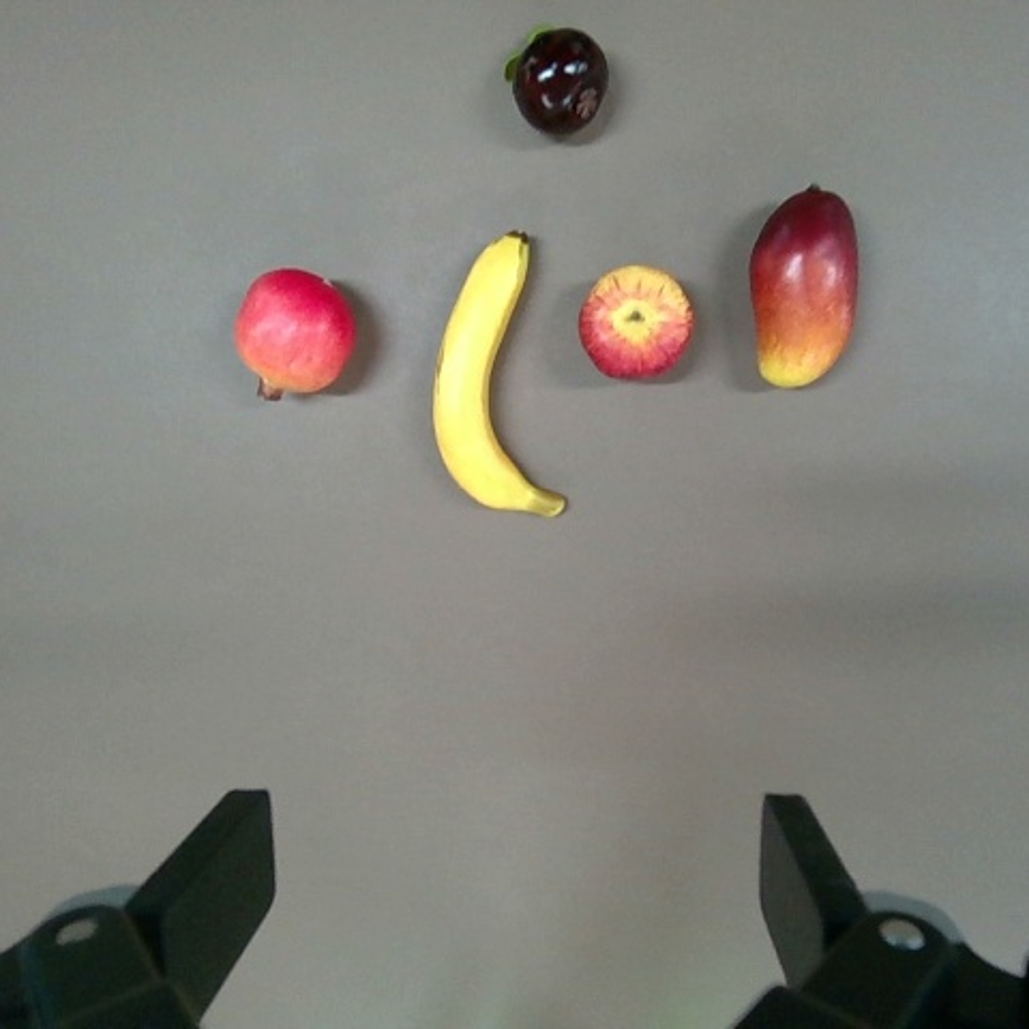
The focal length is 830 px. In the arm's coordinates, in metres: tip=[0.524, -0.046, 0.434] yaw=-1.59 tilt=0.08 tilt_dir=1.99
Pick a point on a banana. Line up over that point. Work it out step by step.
Banana: at (479, 461)
Where the gripper would land: (598, 535)
Error right in the image ≈ -0.079 m
Error up in the image ≈ 0.056 m
Image right, in the arm's axes = (cos(yaw), sin(yaw)) = (cos(-1.59), sin(-1.59)) = (-0.019, -1.000)
Image up, in the arm's axes = (-sin(yaw), cos(yaw)) = (1.000, -0.019)
Move = error right × image right + error up × image up = -0.079 × (-0.019, -1.000) + 0.056 × (1.000, -0.019) = (0.058, 0.078) m
Target = tip + move = (0.524, -0.046) + (0.058, 0.078) = (0.582, 0.032) m
Length of the move = √(0.058² + 0.078²) = 0.097 m
Lined up before moving (within 0.02 m)? 0.097 ≥ 0.02, so no
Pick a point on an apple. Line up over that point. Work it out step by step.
Apple: at (635, 311)
Where the gripper would land: (598, 535)
Error right in the image ≈ 0.027 m
Error up in the image ≈ 0.149 m
Image right, in the arm's axes = (cos(yaw), sin(yaw)) = (cos(-1.59), sin(-1.59)) = (-0.019, -1.000)
Image up, in the arm's axes = (-sin(yaw), cos(yaw)) = (1.000, -0.019)
Move = error right × image right + error up × image up = 0.027 × (-0.019, -1.000) + 0.149 × (1.000, -0.019) = (0.148, -0.030) m
Target = tip + move = (0.524, -0.046) + (0.148, -0.030) = (0.672, -0.076) m
Length of the move = √(0.148² + (-0.030)²) = 0.151 m
Lined up before moving (within 0.02 m)? 0.151 ≥ 0.02, so no
